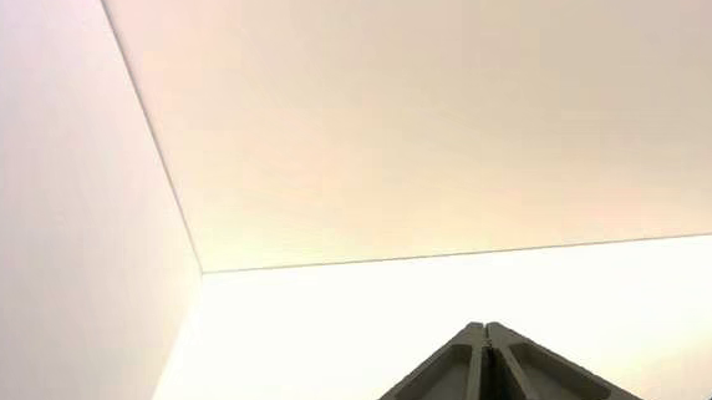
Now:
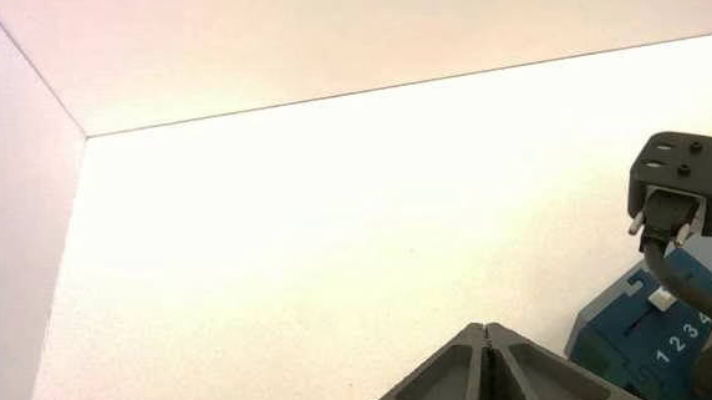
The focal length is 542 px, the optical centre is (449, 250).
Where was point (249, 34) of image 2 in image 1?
[352, 202]
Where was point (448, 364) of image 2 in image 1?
on the gripper
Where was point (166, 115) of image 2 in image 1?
[270, 260]
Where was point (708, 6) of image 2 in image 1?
out of view
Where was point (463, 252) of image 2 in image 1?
out of view
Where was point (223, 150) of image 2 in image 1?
[313, 293]
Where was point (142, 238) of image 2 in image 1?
[234, 361]
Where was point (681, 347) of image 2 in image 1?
out of view
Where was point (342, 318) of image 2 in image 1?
out of view
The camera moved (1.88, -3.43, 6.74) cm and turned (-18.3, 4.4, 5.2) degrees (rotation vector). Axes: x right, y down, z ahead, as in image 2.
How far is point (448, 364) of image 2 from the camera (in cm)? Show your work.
Match in image 1: it moves with the camera, so can't triangulate
Depth ~ 11.0 cm
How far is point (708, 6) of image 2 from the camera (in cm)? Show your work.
Match in image 1: out of view, so can't triangulate
Depth ~ 64.9 cm
